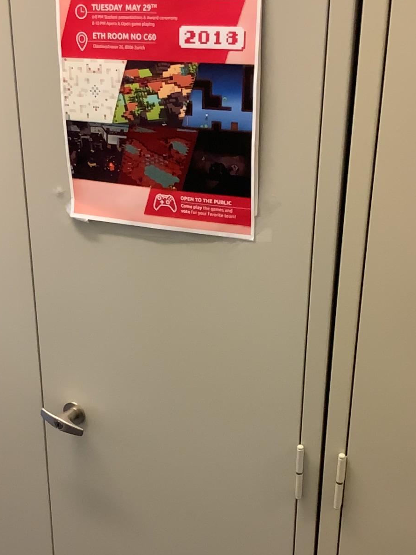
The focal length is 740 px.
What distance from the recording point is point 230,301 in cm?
106

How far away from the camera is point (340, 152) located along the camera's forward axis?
931mm

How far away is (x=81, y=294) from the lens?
1.17 m

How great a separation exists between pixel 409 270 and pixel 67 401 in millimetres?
622

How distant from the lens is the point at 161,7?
97cm

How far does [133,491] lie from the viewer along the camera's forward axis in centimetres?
125

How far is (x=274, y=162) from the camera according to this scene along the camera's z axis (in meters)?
0.98

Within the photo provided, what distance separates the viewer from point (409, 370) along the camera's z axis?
0.97 metres

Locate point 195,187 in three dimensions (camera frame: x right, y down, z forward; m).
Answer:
(-0.02, -0.12, 1.03)

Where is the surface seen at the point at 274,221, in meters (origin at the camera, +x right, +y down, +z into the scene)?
(0.09, -0.08, 1.00)

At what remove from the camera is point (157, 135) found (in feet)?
3.37

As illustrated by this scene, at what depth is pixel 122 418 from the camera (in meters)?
1.21

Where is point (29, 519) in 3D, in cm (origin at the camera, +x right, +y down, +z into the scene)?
(-34, 46, 138)

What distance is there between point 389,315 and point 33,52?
2.06 ft

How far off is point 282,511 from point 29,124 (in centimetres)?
71

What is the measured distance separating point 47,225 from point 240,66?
16.2 inches
